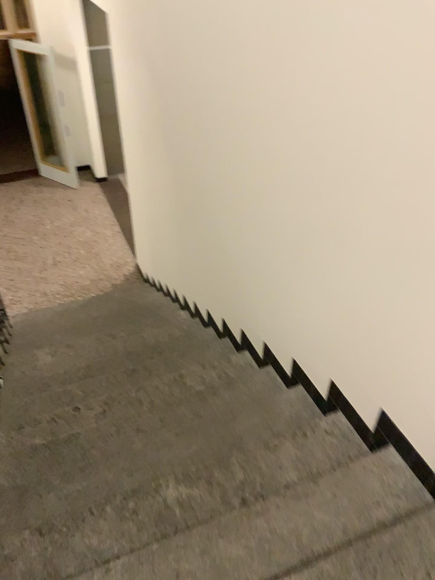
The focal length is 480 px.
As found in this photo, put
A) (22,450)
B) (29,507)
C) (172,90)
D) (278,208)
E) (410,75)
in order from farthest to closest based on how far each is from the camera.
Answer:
(172,90)
(22,450)
(278,208)
(29,507)
(410,75)

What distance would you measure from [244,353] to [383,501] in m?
1.46

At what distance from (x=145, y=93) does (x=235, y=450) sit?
289cm

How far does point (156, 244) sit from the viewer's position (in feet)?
15.3

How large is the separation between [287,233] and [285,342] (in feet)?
2.00

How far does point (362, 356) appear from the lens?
1.89 metres

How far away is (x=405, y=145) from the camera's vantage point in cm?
141

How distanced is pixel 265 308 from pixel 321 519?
1.22 m

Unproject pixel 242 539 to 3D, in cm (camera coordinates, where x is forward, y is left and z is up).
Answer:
(157, -8, -83)

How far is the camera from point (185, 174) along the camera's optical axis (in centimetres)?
334

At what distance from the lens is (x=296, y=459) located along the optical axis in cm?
194

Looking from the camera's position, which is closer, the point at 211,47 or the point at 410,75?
the point at 410,75

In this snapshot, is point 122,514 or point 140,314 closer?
point 122,514

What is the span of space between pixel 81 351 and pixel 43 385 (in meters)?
0.55

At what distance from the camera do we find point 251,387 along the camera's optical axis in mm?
2639

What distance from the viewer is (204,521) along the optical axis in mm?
1682

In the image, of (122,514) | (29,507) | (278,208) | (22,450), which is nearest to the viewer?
(122,514)

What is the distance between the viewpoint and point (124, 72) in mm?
4227

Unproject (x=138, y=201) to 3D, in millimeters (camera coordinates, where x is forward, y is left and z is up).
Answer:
(4980, 808, 847)

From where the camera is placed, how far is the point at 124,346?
3.64 meters

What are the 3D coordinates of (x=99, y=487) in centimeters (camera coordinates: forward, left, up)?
(198, 48, -83)

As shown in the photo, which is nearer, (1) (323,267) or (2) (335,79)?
(2) (335,79)

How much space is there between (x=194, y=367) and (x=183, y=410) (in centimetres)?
56
